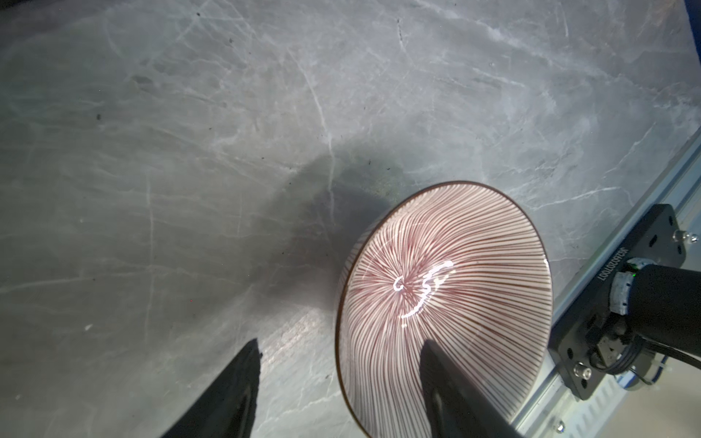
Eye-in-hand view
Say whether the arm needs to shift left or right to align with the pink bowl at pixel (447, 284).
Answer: right
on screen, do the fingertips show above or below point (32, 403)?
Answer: above
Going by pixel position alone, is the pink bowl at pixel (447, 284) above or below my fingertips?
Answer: above
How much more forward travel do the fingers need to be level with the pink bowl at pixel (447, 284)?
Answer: 2.2 in
